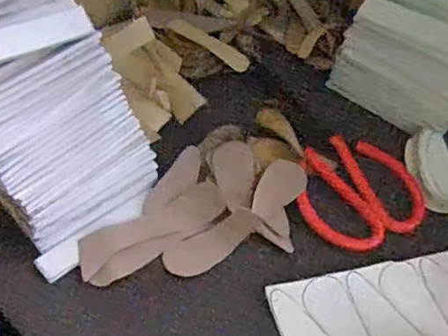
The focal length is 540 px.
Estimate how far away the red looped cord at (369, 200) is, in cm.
43.1
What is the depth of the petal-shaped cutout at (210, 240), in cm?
39.9
